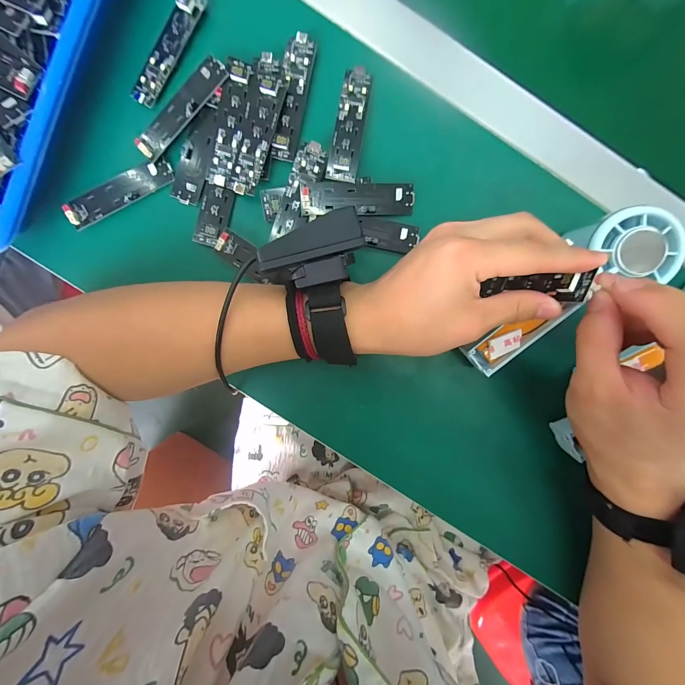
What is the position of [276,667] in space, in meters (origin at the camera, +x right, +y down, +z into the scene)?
(-0.036, 0.178, 0.171)

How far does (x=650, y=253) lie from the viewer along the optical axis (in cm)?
20.4

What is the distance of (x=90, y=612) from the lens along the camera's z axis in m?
0.140

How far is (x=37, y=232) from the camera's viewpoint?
0.267m

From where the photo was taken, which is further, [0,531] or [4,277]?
[4,277]

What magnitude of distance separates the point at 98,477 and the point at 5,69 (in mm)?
296

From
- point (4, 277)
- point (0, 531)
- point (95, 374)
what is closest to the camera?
point (0, 531)

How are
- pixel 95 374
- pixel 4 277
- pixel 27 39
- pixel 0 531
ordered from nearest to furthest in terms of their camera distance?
1. pixel 0 531
2. pixel 95 374
3. pixel 27 39
4. pixel 4 277

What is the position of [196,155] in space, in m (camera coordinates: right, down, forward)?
(-0.119, -0.152, 0.255)

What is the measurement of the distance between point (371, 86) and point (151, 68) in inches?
6.99

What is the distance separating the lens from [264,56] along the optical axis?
0.806 ft

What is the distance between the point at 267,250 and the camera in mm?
195

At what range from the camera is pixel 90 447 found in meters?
0.178

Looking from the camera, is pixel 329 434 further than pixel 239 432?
No

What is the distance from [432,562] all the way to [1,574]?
438 mm

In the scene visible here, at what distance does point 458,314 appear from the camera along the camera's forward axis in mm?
189

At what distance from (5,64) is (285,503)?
417mm

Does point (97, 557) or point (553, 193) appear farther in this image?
point (553, 193)

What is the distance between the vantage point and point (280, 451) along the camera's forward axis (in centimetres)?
43.9

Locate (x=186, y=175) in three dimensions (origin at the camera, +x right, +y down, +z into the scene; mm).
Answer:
(-129, -138, 258)

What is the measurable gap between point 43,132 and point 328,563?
0.424 m

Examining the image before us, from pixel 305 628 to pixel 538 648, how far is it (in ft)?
1.888

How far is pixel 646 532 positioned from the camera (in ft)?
0.654
